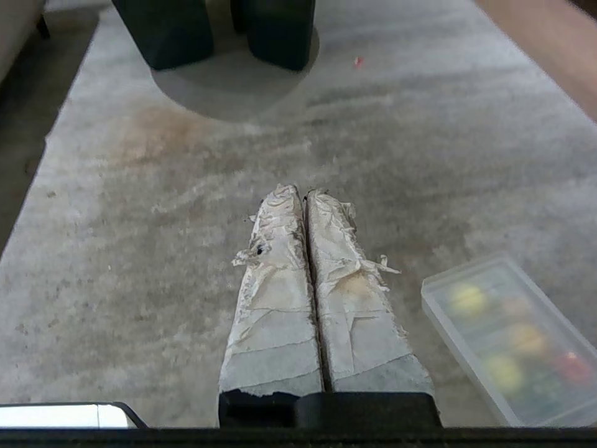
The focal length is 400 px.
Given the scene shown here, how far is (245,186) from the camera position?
3.288ft

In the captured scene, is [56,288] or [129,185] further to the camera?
[129,185]

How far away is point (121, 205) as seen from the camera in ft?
3.218

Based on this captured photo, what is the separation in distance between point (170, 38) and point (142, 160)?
0.483m

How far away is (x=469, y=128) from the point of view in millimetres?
1103

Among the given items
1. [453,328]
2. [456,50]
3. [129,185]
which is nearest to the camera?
[453,328]

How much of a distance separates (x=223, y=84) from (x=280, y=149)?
0.388 m

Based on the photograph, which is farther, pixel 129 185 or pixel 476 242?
pixel 129 185

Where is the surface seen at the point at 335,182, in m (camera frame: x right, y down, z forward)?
(0.086, -0.101, 0.994)

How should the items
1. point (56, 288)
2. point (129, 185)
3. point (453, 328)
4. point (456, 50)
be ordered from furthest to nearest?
1. point (456, 50)
2. point (129, 185)
3. point (56, 288)
4. point (453, 328)

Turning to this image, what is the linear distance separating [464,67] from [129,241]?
1124 mm

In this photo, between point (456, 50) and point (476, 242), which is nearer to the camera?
point (476, 242)

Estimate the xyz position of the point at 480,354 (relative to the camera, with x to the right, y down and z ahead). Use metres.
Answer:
(0.290, 0.211, 0.663)

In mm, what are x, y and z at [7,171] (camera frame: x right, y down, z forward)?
(-844, -152, 1085)

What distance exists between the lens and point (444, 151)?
3.447 feet

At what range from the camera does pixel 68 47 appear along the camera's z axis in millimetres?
1539

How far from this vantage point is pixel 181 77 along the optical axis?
1344 millimetres

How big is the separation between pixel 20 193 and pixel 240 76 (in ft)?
2.480

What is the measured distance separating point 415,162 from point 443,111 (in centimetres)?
23.2

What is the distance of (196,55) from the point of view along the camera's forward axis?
1372 mm

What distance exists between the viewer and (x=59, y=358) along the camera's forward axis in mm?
738

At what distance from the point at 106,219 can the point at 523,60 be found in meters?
1.324

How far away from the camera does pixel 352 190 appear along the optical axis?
3.202 ft
